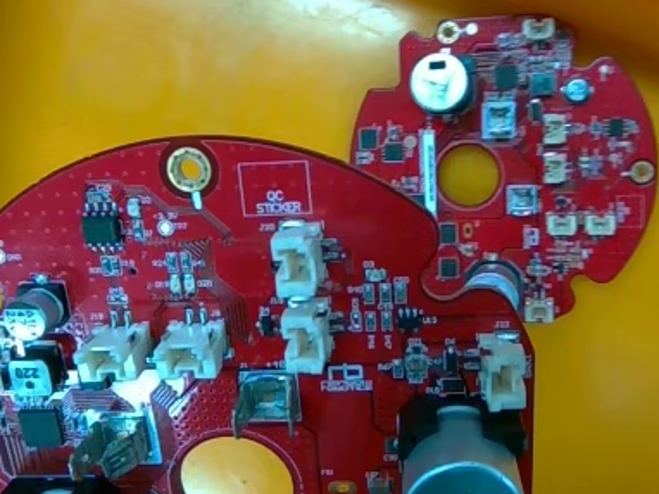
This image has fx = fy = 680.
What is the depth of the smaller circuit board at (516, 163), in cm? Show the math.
Actual size ~ 8.5 cm
Edge pixels: (438, 29), (582, 277)
Apparent size = sqrt((582 - 438)**2 + (277 - 29)**2) = 287 px
Depth = focal length * actual size / apparent size = 680 * 8.5 / 287 = 20.1 cm
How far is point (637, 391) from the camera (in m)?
0.22
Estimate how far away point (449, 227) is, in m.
0.21
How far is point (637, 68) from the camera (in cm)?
20.2
